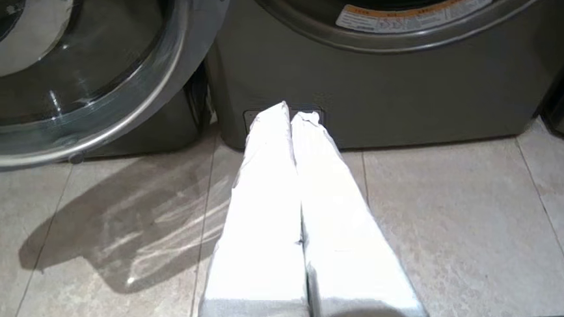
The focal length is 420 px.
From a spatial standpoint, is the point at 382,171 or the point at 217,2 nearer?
the point at 217,2

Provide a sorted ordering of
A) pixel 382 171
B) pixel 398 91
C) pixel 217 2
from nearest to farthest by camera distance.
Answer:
1. pixel 217 2
2. pixel 398 91
3. pixel 382 171

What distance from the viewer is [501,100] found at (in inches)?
32.62

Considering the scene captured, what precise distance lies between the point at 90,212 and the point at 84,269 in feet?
0.445

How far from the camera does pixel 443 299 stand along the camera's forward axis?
755 millimetres

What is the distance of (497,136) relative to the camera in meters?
0.951

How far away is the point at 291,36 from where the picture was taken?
0.697 meters

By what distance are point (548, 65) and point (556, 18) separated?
105 mm

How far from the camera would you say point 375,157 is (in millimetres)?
933

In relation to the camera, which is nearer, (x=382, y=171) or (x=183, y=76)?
(x=183, y=76)

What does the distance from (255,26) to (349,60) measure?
173mm

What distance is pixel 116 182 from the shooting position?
3.107 feet

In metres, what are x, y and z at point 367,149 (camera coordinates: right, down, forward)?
(0.186, -0.022, 0.946)

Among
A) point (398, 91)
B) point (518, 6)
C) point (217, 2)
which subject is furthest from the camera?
point (398, 91)

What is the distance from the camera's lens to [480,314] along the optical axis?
737 mm

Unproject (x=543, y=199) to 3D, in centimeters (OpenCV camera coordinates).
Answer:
(50.8, 8.0, 86.1)

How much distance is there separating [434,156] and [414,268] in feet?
0.860

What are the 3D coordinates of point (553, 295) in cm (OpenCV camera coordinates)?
(45.9, 23.3, 75.3)

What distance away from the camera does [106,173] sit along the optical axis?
0.964 m

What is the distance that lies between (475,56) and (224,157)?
1.782 feet

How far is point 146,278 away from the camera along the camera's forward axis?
80.4 cm

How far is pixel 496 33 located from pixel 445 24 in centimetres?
7.9

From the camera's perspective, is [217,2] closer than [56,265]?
Yes
